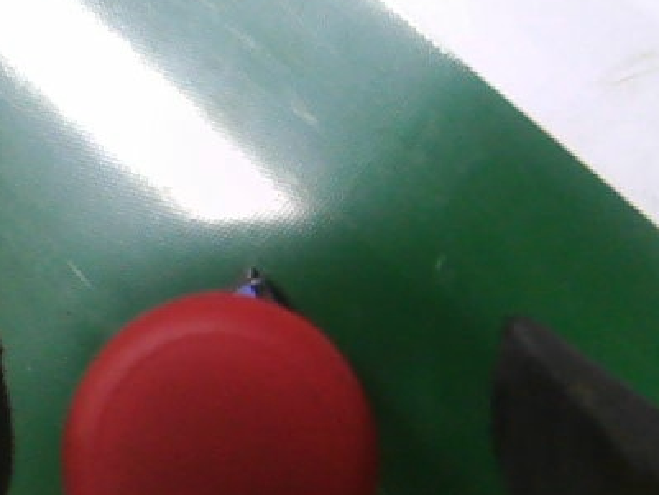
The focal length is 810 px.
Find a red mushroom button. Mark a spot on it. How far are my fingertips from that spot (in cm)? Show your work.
Where the fingertips would meet: at (267, 389), depth ≈ 11.7 cm
Red mushroom button: at (219, 430), depth ≈ 10.9 cm
Forward = object depth - fingertip depth = 10.9 - 11.7 = -0.8 cm
Right of the fingertips ≈ -0.7 cm
Down from the fingertips ≈ 0.3 cm
Total distance = sqrt(forward^2 + right^2 + down^2) = sqrt((-0.8)^2 + (-0.7)^2 + 0.3^2) = 1.1 cm
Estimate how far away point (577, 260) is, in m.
0.170
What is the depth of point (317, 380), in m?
0.112
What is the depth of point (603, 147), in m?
0.245
